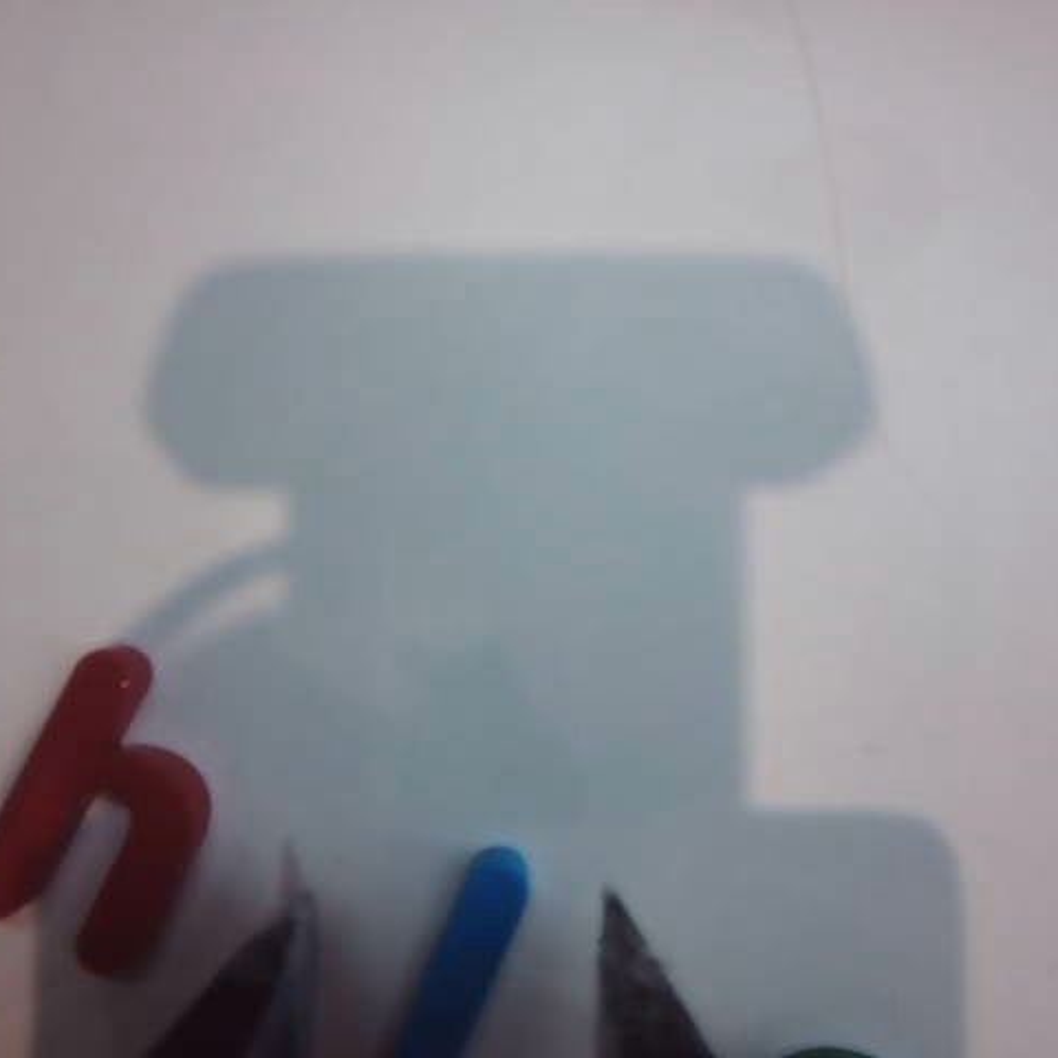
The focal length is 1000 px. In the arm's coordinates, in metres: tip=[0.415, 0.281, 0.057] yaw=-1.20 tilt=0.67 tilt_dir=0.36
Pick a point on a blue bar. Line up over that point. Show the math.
Blue bar: pixel (466, 951)
Going straight down, the gripper lands at: (466, 884)
Error right in the image ≈ 0.000 m
Error up in the image ≈ -0.006 m
Image right, in the arm's axes = (cos(yaw), sin(yaw)) = (cos(-1.20), sin(-1.20)) = (0.362, -0.932)
Image up, in the arm's axes = (-sin(yaw), cos(yaw)) = (0.932, 0.362)
Move = error right * image right + error up * image up = 0.000 * (0.362, -0.932) + (-0.006) * (0.932, 0.362) = (-0.006, -0.002) m
Target = tip + move = (0.415, 0.281) + (-0.006, -0.002) = (0.409, 0.279) m
Length of the move = sqrt((-0.006)^2 + (-0.002)^2) = 0.006 m
Lined up before the move (within 0.02 m)? 0.006 < 0.02, so yes
